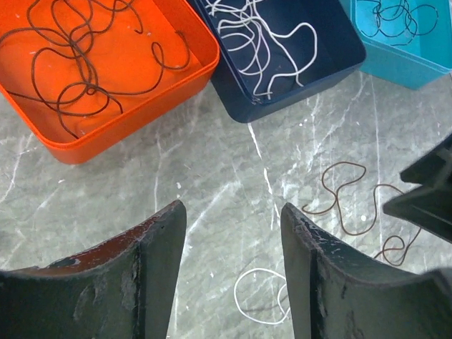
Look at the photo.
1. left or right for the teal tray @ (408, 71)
right
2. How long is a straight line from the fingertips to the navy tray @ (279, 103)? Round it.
21 cm
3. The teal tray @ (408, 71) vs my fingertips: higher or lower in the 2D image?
higher
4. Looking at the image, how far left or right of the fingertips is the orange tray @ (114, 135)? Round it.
12 cm left
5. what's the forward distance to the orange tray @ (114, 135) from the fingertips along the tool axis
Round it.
12 cm
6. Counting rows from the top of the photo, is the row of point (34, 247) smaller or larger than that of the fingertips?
larger
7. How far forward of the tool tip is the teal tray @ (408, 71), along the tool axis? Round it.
31 cm
